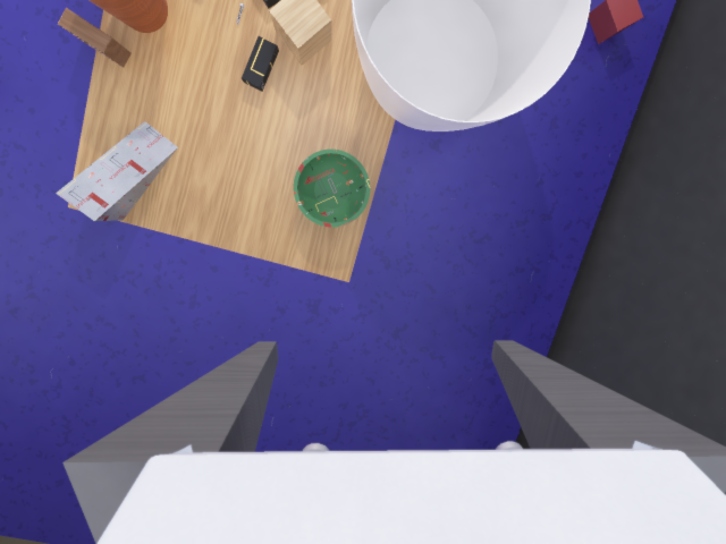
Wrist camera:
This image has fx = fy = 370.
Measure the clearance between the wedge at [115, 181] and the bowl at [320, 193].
0.153 m
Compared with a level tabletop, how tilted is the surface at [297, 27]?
0 deg
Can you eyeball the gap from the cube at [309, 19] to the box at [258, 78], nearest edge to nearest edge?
0.011 m
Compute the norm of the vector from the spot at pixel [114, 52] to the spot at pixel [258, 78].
0.157 m
